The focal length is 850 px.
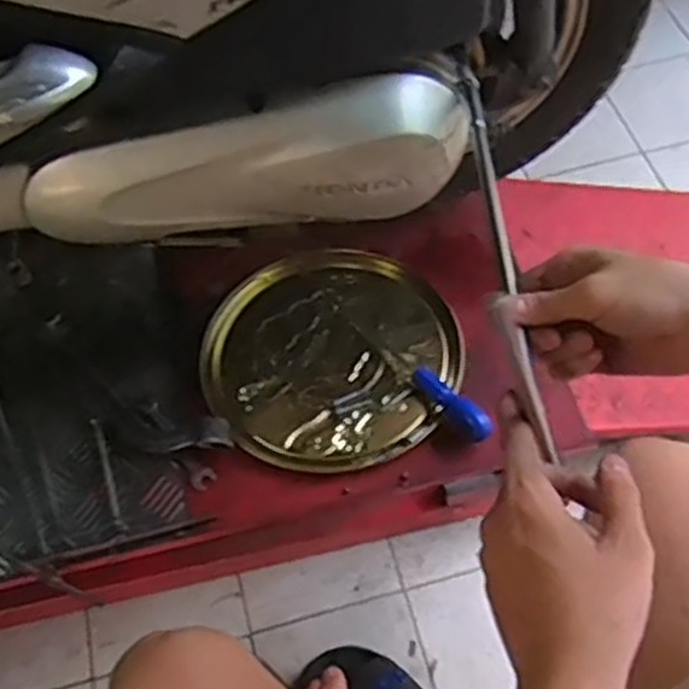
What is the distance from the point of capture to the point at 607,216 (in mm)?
1250

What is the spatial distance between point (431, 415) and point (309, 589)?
0.363 metres

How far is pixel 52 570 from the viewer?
2.465 feet

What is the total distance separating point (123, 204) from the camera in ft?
2.090

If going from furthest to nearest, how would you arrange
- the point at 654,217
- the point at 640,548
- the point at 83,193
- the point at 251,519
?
the point at 654,217 → the point at 251,519 → the point at 83,193 → the point at 640,548

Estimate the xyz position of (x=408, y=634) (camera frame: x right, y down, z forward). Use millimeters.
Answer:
(78, 354, 1026)

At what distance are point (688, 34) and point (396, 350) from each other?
1.050 metres

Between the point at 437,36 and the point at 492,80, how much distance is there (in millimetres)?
126

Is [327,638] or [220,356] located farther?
[327,638]

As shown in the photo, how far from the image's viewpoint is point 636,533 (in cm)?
39.6

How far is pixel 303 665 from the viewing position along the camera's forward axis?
39.91 inches

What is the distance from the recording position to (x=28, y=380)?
886 millimetres

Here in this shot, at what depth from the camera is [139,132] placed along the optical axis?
2.012 feet

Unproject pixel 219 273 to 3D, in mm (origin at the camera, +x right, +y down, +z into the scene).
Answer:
(-140, -79, 947)

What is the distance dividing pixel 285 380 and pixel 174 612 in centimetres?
39.0

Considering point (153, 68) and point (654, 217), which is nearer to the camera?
point (153, 68)

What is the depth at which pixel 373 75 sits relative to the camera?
2.058 ft

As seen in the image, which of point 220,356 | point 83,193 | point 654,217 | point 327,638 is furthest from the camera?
point 654,217

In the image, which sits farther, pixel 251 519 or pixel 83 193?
pixel 251 519

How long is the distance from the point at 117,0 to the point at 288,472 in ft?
1.517

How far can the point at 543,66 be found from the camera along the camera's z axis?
2.265ft

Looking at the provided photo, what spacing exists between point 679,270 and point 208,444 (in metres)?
0.478

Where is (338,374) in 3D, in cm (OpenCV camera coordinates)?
(-0.6, 3.1, 86.1)
